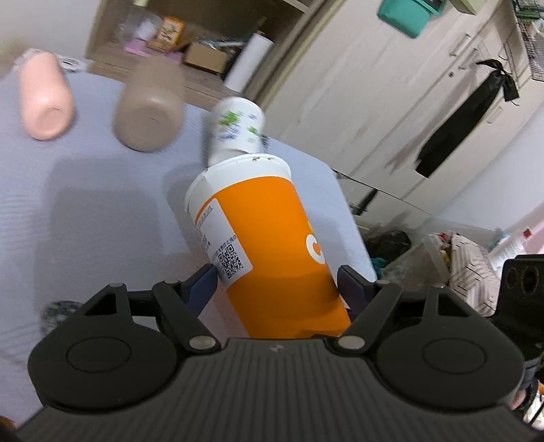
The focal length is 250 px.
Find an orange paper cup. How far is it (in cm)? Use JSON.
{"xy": [244, 207], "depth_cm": 14.1}
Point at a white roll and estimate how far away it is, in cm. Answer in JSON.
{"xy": [259, 45], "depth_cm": 57.2}
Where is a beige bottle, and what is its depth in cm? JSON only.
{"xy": [148, 120], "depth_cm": 20.6}
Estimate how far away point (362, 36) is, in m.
0.469
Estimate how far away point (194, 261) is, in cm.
20.2
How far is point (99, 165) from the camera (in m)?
0.197
